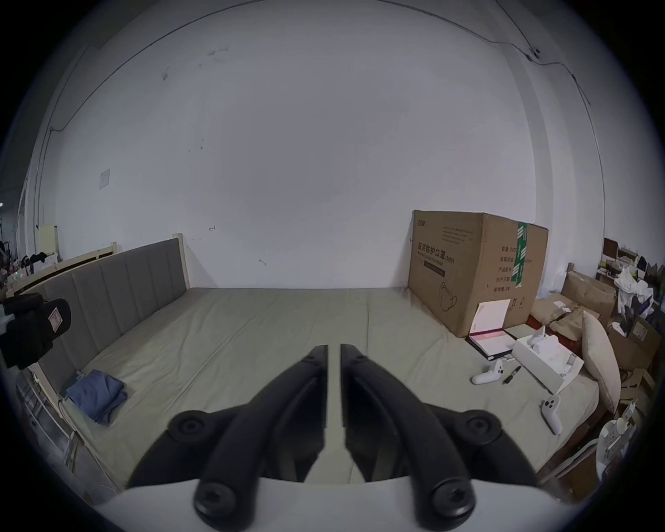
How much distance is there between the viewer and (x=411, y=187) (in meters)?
1.06

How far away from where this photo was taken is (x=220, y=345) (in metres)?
0.60

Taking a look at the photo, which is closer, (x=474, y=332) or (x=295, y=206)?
(x=474, y=332)

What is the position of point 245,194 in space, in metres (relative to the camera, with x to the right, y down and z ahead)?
(-0.508, -0.418, 1.032)

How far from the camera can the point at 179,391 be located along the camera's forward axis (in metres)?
0.36

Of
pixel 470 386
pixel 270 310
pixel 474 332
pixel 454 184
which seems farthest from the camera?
pixel 454 184

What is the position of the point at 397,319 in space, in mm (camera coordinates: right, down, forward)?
(286, 237, 821)

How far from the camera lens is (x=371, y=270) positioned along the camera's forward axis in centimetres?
119.1

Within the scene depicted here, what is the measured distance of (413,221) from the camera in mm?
1126

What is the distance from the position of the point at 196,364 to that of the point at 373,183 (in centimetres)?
118.8

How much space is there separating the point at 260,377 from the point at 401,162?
1242 mm

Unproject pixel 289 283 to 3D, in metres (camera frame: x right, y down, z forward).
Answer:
(-0.265, 0.107, 1.180)

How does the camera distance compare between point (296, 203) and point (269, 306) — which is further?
point (296, 203)

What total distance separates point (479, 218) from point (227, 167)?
1299 mm

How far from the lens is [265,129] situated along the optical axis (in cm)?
93.4

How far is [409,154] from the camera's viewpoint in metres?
1.00

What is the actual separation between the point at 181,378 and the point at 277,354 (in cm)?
32.9

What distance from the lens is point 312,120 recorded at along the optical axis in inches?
36.81

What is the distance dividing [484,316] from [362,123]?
1.18 meters

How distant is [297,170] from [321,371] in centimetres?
112.5

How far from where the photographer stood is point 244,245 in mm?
1107

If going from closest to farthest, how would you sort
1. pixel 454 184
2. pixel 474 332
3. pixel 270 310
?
pixel 474 332, pixel 270 310, pixel 454 184

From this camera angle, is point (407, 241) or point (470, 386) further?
point (407, 241)
